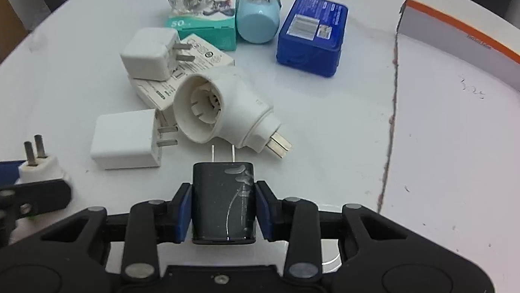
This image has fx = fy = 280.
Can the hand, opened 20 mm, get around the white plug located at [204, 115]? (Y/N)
N.
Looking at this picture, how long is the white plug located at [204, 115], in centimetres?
About 7.1 cm, I think.
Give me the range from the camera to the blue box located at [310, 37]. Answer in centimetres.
About 23.3 cm.
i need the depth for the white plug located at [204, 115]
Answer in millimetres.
It's 203 mm away.
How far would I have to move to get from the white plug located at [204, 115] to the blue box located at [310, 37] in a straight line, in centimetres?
They're about 11.9 cm apart.
